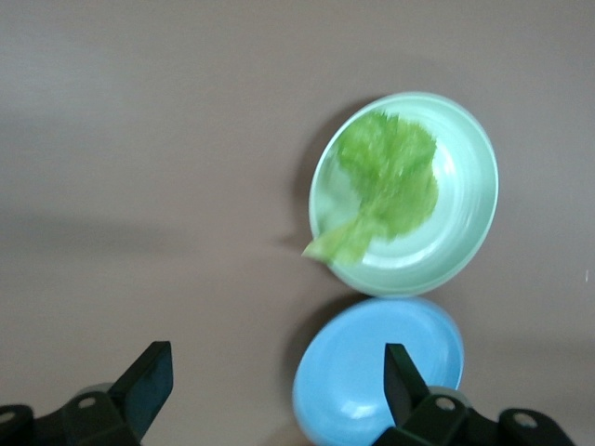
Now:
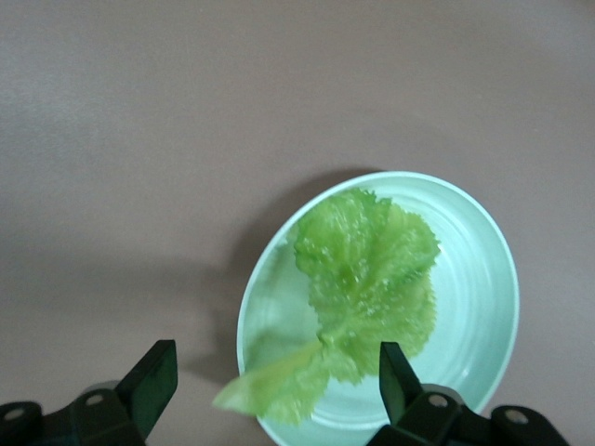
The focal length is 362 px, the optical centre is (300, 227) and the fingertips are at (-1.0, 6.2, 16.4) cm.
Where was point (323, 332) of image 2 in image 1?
[362, 209]
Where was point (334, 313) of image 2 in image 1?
[368, 195]
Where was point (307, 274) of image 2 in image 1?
[347, 173]
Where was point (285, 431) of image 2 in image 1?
[348, 268]
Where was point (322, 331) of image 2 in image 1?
[362, 209]
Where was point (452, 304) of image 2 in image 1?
[451, 183]
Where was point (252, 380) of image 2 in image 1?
[323, 239]
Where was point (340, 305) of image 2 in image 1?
[372, 191]
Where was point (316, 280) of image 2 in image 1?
[354, 176]
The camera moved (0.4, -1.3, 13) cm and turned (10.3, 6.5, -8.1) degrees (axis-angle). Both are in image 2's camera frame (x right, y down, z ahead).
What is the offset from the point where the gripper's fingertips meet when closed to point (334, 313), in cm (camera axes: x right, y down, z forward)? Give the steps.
Match in image 1: (368, 195)
Lens distortion: small
Without the rotation = (368, 195) rotated by (-10.3, -6.5, 8.1) degrees = (326, 267)
Shift in y = 267 − 313 = -46 px
Pixels from centre = 267 − 227 = 40 px
Depth = (focal length × move down − pixels from centre × move ahead) ÷ shift = (362 × (-1.3) − 40 × 13) ÷ (-46) = (-470.6 − 520) ÷ (-46) = -990.6 ÷ (-46) = 21.5 cm
Right of the camera = (x − centre x) × depth ÷ focal length = (334 − 300) × 21.5 ÷ 362 = 2.0 cm
Down from the camera = (y − centre y) × depth ÷ focal length = (313 − 227) × 21.5 ÷ 362 = 5.1 cm
From the fingertips = (right, down, depth) − fingertips = (2.0, 5.1, 21.5) − (-1.0, 6.2, 16.4) = (3.0, -1.1, 5.1) cm
Between the fingers? no
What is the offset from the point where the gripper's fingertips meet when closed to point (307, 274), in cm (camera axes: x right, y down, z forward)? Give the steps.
Match in image 1: (347, 173)
Lens distortion: small
Without the rotation = (347, 173) rotated by (-10.3, -6.5, 8.1) degrees = (308, 243)
Shift in y = 243 − 274 = -31 px
Pixels from centre = 243 − 227 = 16 px
Depth = (focal length × move down − pixels from centre × move ahead) ÷ shift = (362 × (-1.3) − 16 × 13) ÷ (-31) = (-470.6 − 208) ÷ (-31) = -678.6 ÷ (-31) = 21.9 cm
Right of the camera = (x − centre x) × depth ÷ focal length = (307 − 300) × 21.9 ÷ 362 = 0.4 cm
Down from the camera = (y − centre y) × depth ÷ focal length = (274 − 227) × 21.9 ÷ 362 = 2.8 cm
From the fingertips = (right, down, depth) − fingertips = (0.4, 2.8, 21.9) − (-1.0, 6.2, 16.4) = (1.4, -3.4, 5.5) cm
Between the fingers? no
